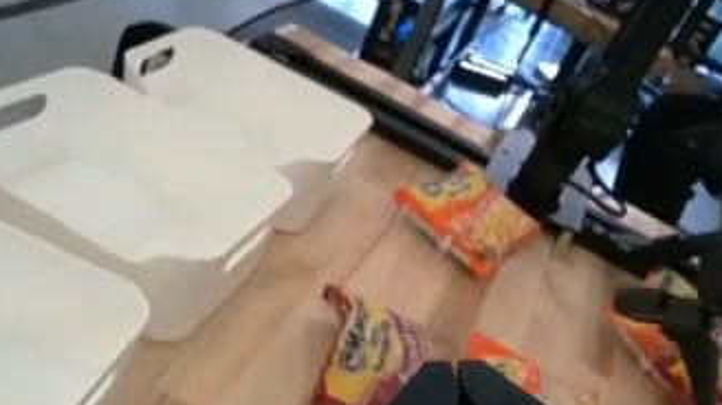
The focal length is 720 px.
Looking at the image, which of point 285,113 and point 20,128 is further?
point 285,113

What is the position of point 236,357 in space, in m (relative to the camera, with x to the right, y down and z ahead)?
(-0.085, 0.107, 0.486)

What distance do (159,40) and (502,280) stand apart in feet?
1.267

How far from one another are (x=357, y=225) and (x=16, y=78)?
1.796 m

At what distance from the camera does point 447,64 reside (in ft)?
10.919

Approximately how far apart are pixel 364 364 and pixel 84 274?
0.592 feet

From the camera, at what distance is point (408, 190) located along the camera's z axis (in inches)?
27.49

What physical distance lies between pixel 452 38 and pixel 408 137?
2.479m

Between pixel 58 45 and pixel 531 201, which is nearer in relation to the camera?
pixel 531 201

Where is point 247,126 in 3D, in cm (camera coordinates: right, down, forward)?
(-10.7, -7.1, 69.4)

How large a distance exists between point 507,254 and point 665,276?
0.547 feet

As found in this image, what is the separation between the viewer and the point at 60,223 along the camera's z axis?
0.452 metres

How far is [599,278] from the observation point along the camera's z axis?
0.764 metres

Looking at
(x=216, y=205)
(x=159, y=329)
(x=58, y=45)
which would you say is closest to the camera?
(x=159, y=329)

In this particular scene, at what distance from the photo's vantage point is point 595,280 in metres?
0.757

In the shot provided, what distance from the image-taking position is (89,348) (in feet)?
1.365

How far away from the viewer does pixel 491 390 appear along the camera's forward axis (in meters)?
0.090

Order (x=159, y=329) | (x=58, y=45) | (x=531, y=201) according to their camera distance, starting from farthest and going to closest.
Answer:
(x=58, y=45) → (x=531, y=201) → (x=159, y=329)

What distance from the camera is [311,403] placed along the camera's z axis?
0.440m

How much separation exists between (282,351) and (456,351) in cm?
13.8

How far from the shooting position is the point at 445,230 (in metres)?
0.679

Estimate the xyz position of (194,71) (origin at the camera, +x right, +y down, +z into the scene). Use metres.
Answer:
(-0.155, -0.122, 0.691)

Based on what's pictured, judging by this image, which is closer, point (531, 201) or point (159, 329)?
point (159, 329)
